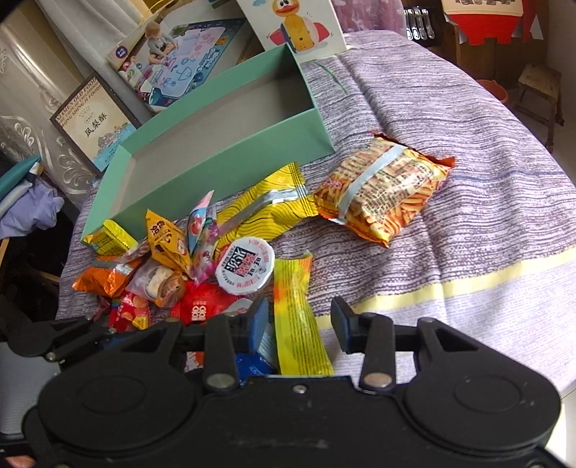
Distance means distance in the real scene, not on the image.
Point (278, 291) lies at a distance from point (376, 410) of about 0.14 m.
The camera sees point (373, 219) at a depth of 0.18 m.
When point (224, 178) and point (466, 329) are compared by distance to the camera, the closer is point (466, 329).
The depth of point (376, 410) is 0.05 m.
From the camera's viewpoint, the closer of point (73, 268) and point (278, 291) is point (278, 291).
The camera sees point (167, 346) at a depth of 0.07 m.
